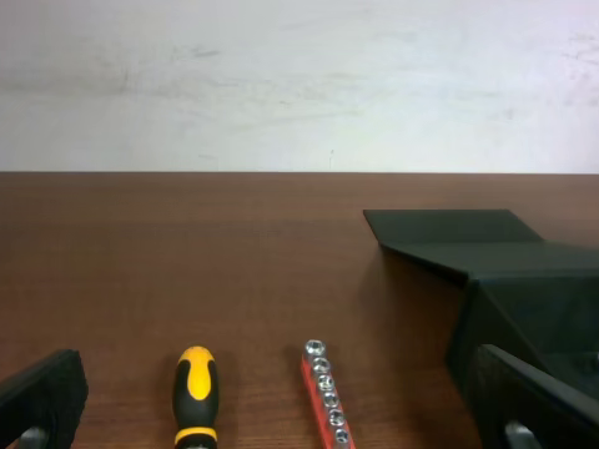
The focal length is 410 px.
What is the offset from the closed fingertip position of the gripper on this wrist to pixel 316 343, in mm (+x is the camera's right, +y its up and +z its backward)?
(18, -54, -205)

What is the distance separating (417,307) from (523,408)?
0.311m

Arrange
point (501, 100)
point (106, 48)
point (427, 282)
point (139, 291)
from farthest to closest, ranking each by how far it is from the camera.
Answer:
point (501, 100) > point (106, 48) > point (427, 282) > point (139, 291)

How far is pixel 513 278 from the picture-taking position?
28.7cm

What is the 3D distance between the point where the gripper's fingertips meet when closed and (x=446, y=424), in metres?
0.232

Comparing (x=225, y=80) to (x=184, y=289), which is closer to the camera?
(x=184, y=289)

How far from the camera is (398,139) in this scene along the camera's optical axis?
2.053 feet

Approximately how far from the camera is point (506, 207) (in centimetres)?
57.2

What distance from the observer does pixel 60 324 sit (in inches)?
12.68

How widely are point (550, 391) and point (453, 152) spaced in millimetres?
628

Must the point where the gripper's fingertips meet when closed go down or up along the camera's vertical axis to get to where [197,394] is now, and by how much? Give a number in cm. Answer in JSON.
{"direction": "down", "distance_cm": 7.1}

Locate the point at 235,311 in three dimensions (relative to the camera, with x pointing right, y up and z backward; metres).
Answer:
(-0.057, -0.076, -0.353)

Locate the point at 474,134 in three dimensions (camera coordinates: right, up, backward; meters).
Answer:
(0.270, 0.140, -0.638)

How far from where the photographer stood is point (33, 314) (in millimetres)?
329

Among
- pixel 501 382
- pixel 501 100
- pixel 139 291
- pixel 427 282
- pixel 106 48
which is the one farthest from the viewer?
pixel 501 100

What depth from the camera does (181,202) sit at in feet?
1.698

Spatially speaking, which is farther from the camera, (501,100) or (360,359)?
(501,100)

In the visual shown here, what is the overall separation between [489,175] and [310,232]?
0.369 m

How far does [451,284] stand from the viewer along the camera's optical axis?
1.341ft

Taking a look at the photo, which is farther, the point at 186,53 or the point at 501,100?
the point at 501,100

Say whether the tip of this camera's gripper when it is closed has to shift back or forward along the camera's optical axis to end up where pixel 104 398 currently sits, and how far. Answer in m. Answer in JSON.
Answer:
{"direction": "forward", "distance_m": 0.174}

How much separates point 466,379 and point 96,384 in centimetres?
26.5

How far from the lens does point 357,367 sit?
0.311 m

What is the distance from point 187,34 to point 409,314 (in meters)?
0.428

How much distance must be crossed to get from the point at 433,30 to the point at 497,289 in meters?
0.409

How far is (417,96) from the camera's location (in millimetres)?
595

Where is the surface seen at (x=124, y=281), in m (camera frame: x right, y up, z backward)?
(-0.167, -0.054, -0.377)
